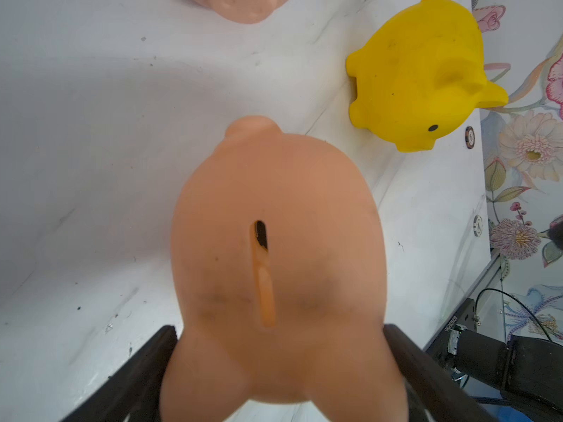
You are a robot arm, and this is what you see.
[INFO] the yellow piggy bank lateral offset from jaws: right: 108 millimetres
[INFO] fingertips to the yellow piggy bank along approach axis: 148 millimetres
[INFO] Up/down to aim the fingers at the yellow piggy bank (camera frame): up
